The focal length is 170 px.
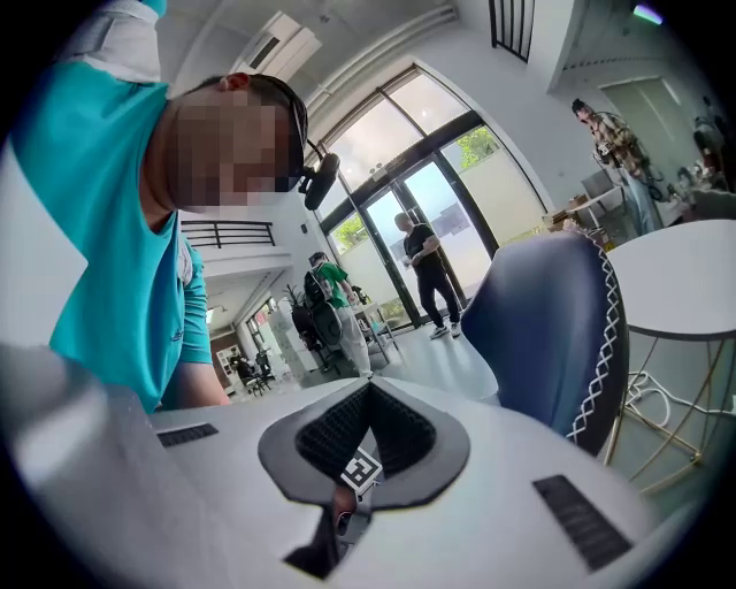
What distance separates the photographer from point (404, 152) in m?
2.354

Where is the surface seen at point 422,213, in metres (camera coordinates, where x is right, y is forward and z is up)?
(0.802, 2.520, 1.262)

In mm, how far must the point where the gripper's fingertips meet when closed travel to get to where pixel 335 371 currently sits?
2969

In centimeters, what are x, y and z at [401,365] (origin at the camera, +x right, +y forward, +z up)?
(34.7, 187.4, -80.4)

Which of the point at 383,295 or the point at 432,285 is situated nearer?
the point at 432,285

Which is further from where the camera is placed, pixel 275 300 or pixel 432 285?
pixel 275 300

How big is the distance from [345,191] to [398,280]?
197.0 centimetres

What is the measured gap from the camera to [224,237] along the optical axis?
9.112 feet

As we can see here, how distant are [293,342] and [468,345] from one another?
329.3 centimetres

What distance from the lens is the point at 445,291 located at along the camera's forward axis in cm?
194.6

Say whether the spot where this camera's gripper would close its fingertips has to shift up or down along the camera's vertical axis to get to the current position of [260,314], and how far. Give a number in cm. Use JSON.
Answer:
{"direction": "down", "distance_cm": 62.4}

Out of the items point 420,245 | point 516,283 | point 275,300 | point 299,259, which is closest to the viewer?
point 516,283

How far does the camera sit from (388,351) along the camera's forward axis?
2498mm

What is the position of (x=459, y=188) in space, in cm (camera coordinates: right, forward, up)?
(129.0, 216.2, 155.5)

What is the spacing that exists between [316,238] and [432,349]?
2818 millimetres

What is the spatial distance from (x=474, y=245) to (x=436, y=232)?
59.8 cm

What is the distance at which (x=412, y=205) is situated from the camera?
2.566 m

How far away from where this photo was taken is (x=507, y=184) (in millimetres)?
1857

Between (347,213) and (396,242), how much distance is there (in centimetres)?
112.4

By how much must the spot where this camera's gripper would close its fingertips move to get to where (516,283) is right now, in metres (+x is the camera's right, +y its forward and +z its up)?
(0.231, 0.116, 0.069)

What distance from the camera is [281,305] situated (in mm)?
3560

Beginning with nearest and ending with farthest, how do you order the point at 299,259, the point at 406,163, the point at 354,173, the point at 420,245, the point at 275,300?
the point at 420,245, the point at 406,163, the point at 354,173, the point at 299,259, the point at 275,300

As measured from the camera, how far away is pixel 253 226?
343.7 cm

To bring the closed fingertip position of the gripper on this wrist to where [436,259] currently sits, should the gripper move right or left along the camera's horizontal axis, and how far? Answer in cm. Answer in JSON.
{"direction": "right", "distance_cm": 75.0}

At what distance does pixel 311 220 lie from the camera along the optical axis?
3301 millimetres

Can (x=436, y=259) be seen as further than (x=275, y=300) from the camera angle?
No

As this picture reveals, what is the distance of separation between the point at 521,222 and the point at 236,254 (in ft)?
15.216
